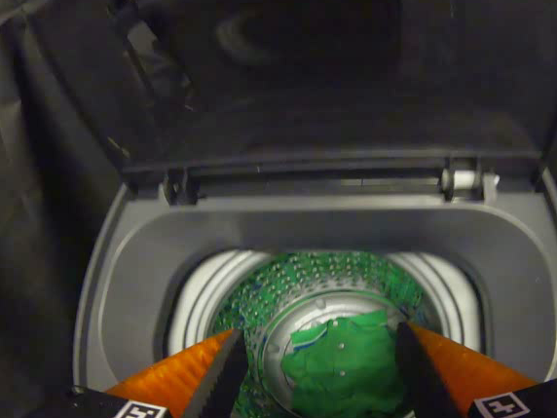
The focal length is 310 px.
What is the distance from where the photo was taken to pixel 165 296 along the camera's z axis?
29.8 centimetres

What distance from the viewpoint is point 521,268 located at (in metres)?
0.176

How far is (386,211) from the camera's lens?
0.242m

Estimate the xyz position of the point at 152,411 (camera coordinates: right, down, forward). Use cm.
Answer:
(-4.2, 7.0, 7.0)

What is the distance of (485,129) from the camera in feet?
0.626

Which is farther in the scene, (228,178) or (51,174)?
(51,174)

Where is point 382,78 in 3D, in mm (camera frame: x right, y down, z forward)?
(65, -98, 180)

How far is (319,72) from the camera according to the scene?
18.6 cm

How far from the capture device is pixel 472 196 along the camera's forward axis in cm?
22.5

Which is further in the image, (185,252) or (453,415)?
(185,252)

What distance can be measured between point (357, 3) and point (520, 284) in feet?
0.807

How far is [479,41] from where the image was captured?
0.450 ft

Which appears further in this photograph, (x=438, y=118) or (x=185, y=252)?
(x=185, y=252)

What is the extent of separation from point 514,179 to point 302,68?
0.212 m

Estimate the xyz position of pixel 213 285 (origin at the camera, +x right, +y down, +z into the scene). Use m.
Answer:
(-0.071, 0.093, 0.325)

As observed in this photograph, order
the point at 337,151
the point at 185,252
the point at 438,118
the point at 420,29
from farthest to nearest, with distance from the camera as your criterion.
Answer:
1. the point at 185,252
2. the point at 337,151
3. the point at 438,118
4. the point at 420,29

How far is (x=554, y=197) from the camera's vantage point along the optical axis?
18.9cm

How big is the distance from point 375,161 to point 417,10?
0.133m

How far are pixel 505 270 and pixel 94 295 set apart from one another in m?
0.356

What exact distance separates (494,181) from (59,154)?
799 millimetres

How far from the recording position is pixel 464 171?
22.0 centimetres

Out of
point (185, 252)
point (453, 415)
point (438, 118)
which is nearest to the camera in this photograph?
point (453, 415)

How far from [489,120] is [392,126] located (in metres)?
0.076
